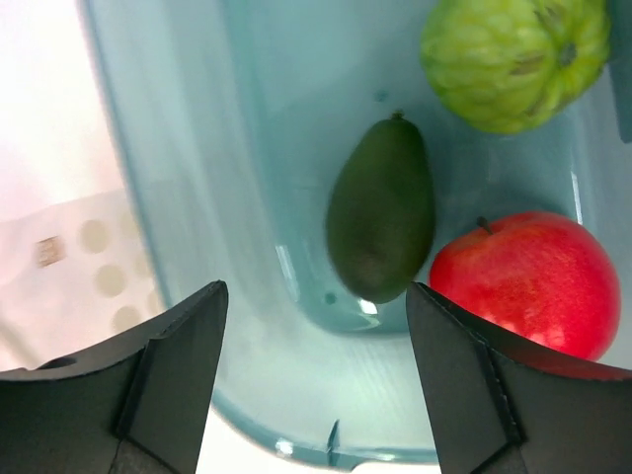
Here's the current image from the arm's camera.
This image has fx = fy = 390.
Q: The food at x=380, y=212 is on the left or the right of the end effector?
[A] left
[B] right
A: [B]
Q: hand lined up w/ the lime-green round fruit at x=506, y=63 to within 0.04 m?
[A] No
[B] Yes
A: [A]
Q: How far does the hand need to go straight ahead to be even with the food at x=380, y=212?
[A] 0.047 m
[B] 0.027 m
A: [A]
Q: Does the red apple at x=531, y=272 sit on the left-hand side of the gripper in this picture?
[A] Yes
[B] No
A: [B]
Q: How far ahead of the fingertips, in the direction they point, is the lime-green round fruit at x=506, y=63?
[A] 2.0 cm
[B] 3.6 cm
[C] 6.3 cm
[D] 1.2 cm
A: [C]
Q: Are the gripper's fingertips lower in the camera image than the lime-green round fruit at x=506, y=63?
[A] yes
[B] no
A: [A]
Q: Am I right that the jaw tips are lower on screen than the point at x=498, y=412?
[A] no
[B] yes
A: [A]
